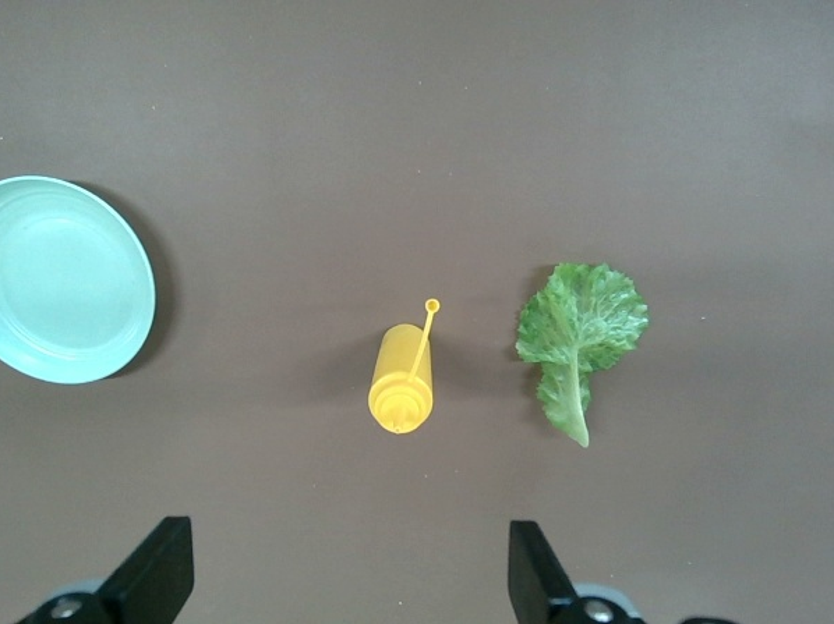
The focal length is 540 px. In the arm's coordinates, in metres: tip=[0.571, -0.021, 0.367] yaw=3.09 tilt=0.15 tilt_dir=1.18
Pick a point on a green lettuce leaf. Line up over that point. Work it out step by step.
Green lettuce leaf: pixel (575, 334)
Spot straight below the gripper: (395, 299)
Error right in the image ≈ 0.168 m
Error up in the image ≈ -0.029 m
Image right, in the arm's axes = (cos(yaw), sin(yaw)) = (cos(3.09), sin(3.09)) = (-0.999, 0.052)
Image up, in the arm's axes = (-sin(yaw), cos(yaw)) = (-0.052, -0.999)
Move = error right × image right + error up × image up = 0.168 × (-0.999, 0.052) + (-0.029) × (-0.052, -0.999) = (-0.166, 0.038) m
New position = tip + move = (0.571, -0.021) + (-0.166, 0.038) = (0.405, 0.017) m
Distance to move = √((-0.166)² + 0.038²) = 0.170 m
Lined up before the move (within 0.02 m)? 0.170 ≥ 0.02, so no
